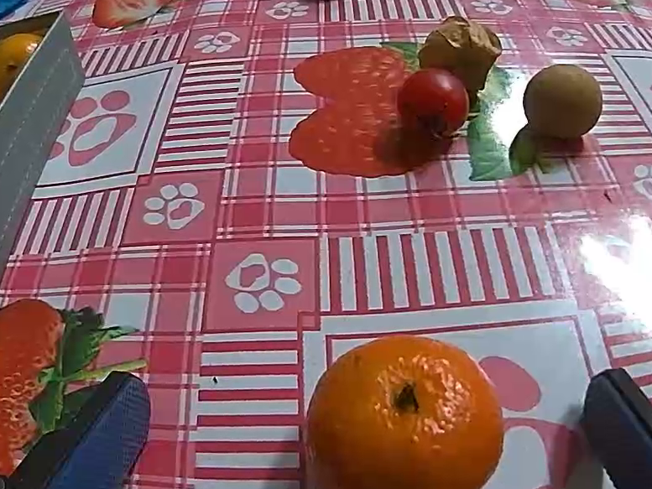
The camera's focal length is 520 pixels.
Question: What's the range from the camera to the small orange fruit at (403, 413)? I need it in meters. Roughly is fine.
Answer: About 0.08 meters.

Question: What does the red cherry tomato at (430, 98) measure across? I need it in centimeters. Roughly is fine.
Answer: About 2 centimeters.

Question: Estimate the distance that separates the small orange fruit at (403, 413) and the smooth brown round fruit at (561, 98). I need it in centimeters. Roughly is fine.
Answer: About 12 centimeters.

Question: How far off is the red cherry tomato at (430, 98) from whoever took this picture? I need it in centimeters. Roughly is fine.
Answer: About 15 centimeters.

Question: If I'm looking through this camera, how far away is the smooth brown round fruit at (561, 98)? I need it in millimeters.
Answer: About 152 millimeters.

